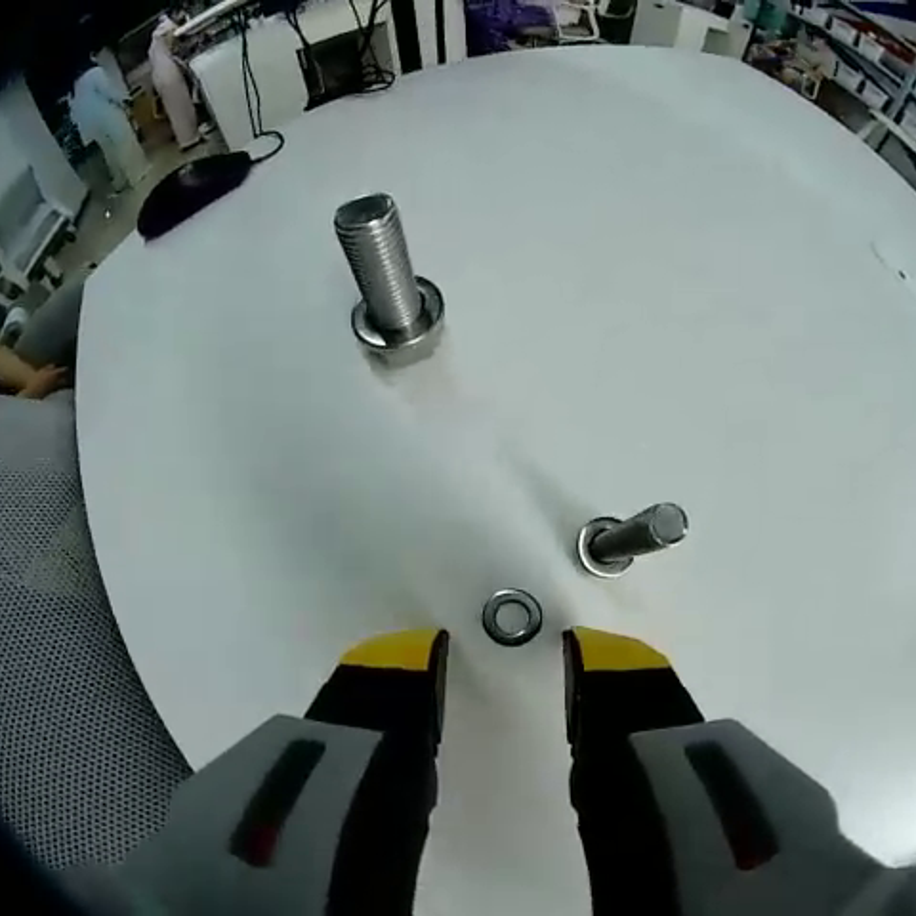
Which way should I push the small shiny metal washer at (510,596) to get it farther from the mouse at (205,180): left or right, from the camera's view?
Right

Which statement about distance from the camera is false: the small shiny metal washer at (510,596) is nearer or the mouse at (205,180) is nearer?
The mouse is nearer

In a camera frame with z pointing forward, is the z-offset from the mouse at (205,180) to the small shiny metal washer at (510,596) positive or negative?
Negative

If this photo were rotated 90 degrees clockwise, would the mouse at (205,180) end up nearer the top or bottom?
Top

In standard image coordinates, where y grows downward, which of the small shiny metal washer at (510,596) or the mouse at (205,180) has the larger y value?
The small shiny metal washer

